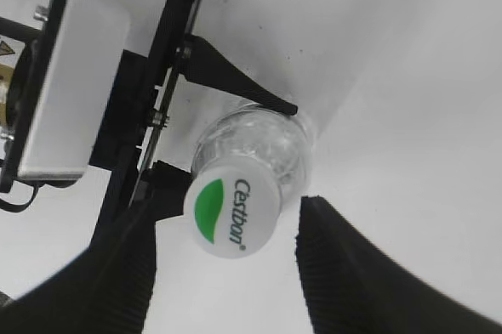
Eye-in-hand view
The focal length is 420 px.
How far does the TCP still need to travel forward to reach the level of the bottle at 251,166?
1.9 cm
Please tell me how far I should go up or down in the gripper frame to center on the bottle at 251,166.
1.1 cm up
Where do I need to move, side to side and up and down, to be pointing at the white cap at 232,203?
0.2 cm right and 0.1 cm up
